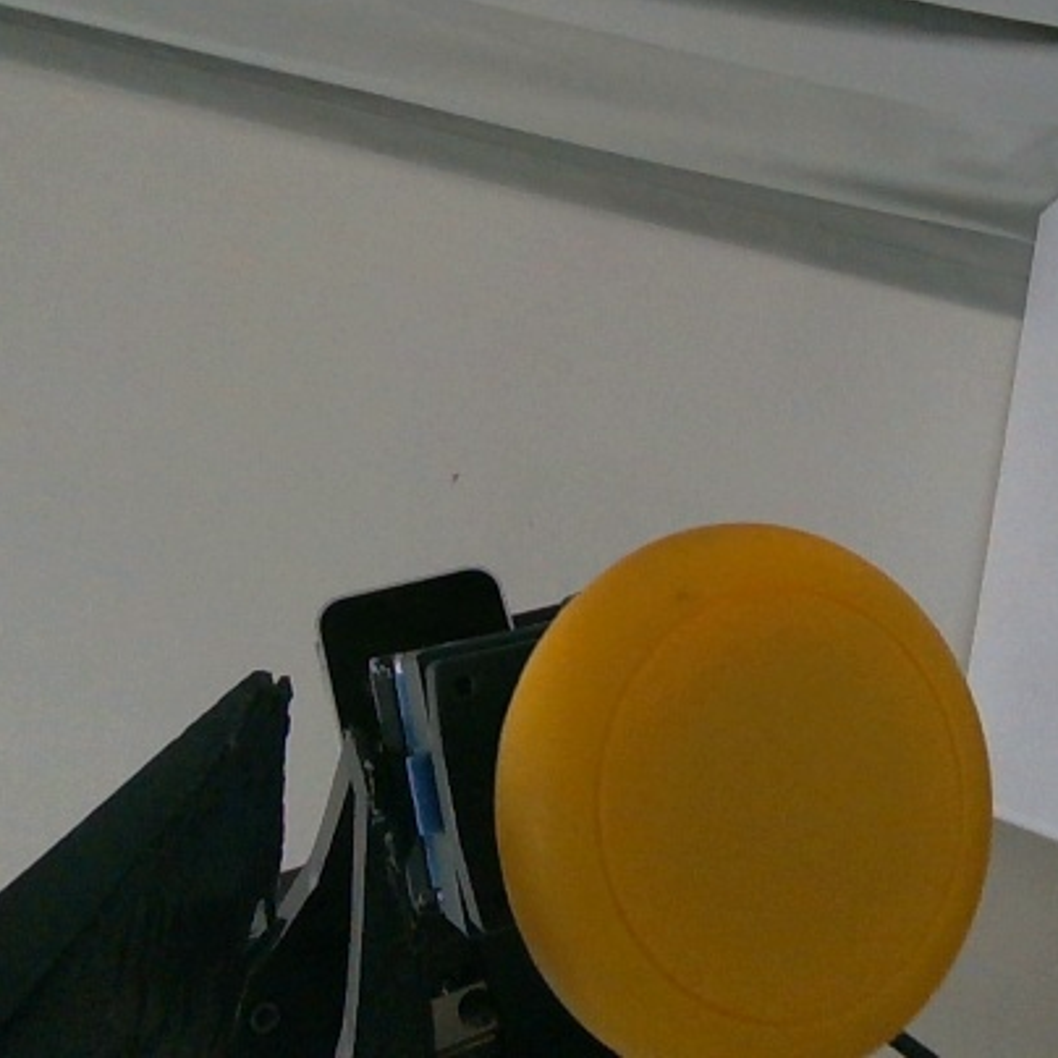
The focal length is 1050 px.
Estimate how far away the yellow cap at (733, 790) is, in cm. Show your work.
True span ≈ 3.5 cm
Endpoints: (498, 790), (988, 790)
Span in the image = 988 - 498 = 490 px
Distance from the camera = focal length × true span / span in the image = 1050 × 3.5 / 490 = 7.5 cm
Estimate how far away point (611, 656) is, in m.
0.07
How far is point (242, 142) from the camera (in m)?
0.82
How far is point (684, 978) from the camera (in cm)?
6.9
